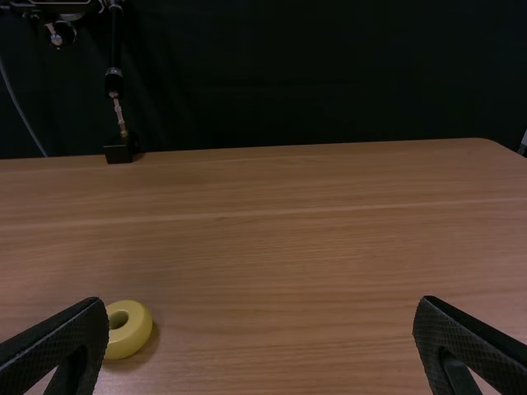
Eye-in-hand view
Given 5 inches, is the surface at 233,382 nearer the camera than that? Nope.
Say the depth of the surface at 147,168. I'd say 21.8 inches.
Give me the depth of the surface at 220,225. That's 15.8 inches.
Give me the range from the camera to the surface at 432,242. Close to 14.0 inches.
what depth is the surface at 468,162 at It's 20.8 inches away.
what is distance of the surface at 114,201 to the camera About 18.2 inches.
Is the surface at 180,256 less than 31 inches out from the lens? Yep.
